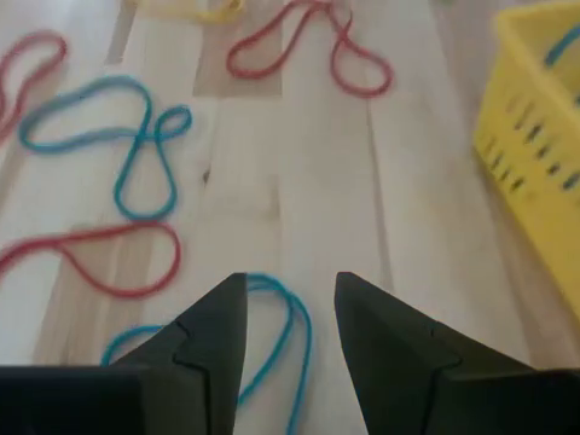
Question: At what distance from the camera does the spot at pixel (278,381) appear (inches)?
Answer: 5.3

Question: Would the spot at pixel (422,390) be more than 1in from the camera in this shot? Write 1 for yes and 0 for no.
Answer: 1

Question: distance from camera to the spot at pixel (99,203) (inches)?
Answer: 6.6

